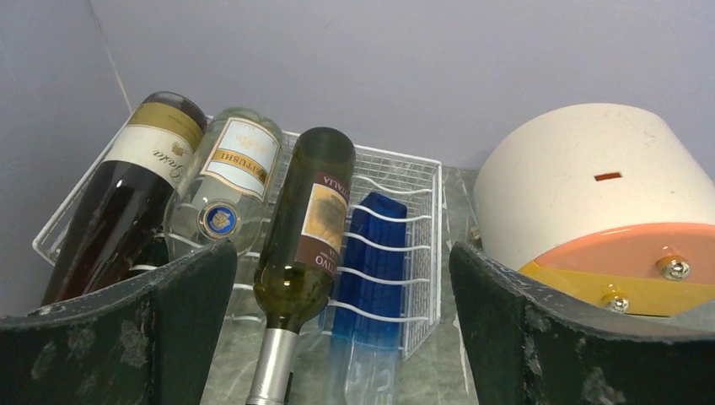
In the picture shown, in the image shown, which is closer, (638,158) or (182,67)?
(638,158)

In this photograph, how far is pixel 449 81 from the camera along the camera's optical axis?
0.532m

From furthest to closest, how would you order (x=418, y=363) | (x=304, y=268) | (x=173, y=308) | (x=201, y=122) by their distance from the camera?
(x=418, y=363), (x=201, y=122), (x=304, y=268), (x=173, y=308)

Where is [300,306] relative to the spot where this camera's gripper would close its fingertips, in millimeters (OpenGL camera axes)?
(-42, -70, -163)

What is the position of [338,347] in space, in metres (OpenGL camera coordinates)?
(-0.022, -0.171, -0.436)

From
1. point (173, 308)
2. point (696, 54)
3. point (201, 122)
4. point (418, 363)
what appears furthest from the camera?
point (696, 54)

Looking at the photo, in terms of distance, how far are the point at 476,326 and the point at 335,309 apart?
363 millimetres

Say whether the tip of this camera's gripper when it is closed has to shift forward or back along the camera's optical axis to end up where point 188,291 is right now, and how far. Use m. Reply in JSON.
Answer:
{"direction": "back", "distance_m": 0.040}

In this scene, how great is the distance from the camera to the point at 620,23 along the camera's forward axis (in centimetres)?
45.5

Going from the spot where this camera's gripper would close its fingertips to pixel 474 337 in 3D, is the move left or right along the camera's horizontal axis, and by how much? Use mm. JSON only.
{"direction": "right", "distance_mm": 44}

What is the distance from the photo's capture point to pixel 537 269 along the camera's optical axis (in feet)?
1.147

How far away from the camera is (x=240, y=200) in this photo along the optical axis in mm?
337

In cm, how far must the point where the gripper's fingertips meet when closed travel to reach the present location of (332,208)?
20.9

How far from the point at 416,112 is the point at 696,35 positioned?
1.195 feet

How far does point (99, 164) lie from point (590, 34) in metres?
0.596

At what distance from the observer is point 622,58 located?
0.490 meters

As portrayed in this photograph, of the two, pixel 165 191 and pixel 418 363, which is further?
pixel 418 363

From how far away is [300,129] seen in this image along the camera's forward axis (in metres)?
0.616

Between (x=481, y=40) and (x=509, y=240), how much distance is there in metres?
0.274

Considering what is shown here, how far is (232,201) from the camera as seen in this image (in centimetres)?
33.1

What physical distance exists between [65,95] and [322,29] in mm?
336

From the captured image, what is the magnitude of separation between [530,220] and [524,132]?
4.46 inches

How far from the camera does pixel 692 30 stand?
0.458m

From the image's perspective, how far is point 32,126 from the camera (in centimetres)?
40.9

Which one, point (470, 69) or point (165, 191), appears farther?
point (470, 69)

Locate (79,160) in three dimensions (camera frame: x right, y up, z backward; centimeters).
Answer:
(-37.7, 6.0, -49.0)

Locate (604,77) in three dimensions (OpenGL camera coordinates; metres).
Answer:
(0.353, 0.182, -0.513)
